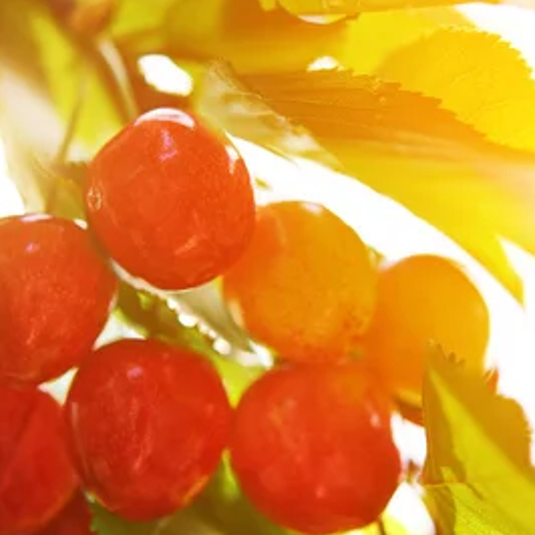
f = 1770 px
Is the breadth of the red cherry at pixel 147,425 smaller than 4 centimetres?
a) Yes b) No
a)
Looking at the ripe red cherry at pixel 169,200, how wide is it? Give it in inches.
0.8 inches
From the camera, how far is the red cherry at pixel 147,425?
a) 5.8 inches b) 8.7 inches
b)
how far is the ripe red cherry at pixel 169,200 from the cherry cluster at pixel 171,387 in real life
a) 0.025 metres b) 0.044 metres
a)
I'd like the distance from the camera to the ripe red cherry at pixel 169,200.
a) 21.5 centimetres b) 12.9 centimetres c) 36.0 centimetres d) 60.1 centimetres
a)
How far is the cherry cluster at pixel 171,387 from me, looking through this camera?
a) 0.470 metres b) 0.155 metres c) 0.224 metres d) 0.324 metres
c)
